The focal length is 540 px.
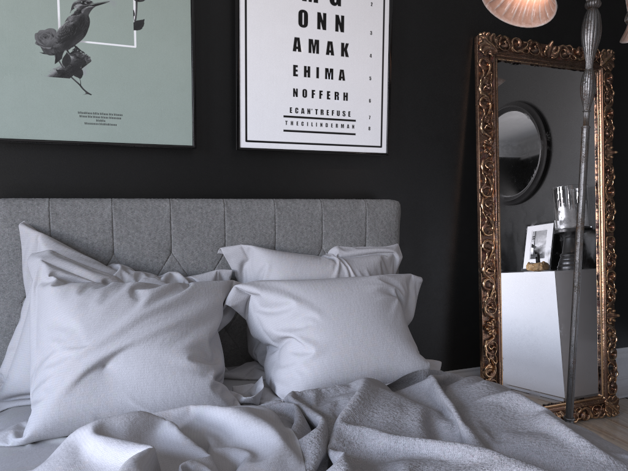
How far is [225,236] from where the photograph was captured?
2.38 metres

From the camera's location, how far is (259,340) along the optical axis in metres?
2.10

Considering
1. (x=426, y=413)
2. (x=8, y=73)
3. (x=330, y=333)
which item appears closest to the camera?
(x=426, y=413)

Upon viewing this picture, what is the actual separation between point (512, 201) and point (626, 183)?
3.30 ft

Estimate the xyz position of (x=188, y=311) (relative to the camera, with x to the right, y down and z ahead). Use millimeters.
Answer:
(-435, 227, 1886)

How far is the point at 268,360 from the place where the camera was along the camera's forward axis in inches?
80.6

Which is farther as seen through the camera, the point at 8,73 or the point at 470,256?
the point at 470,256

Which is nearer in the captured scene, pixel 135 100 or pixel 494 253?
pixel 135 100

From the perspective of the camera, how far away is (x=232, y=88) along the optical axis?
2.49m

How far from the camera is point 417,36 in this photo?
282 cm

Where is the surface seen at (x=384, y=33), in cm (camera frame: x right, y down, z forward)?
(35, -105, 269)

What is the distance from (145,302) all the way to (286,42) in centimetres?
139

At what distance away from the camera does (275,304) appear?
204 cm

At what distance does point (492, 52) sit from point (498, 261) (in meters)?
1.12

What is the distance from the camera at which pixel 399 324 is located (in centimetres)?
210

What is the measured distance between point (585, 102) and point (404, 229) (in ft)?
3.38

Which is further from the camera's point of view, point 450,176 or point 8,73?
point 450,176

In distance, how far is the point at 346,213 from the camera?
259 centimetres

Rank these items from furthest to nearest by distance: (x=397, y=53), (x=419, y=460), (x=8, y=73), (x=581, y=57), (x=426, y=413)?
(x=581, y=57) → (x=397, y=53) → (x=8, y=73) → (x=426, y=413) → (x=419, y=460)

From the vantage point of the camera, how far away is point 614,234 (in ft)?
11.4

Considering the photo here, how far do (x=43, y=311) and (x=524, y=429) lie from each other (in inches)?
60.9

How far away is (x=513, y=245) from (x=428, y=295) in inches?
21.8

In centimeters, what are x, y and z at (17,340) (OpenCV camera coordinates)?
(-108, 34, 199)
